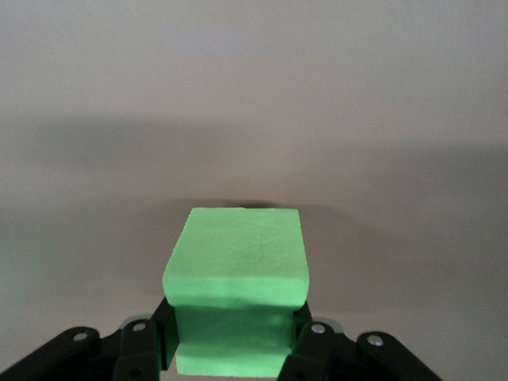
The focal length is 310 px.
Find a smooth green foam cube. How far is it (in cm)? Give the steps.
Location: (235, 279)
Endpoints: (165, 292), (307, 292)
Span in the image = 307 − 165 = 142 px
Physical span ≈ 5.8 cm
Depth = focal length × physical span / span in the image = 310 × 5.8 / 142 = 12.7 cm
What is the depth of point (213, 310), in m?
0.128
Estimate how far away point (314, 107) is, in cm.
17.6
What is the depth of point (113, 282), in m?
0.235
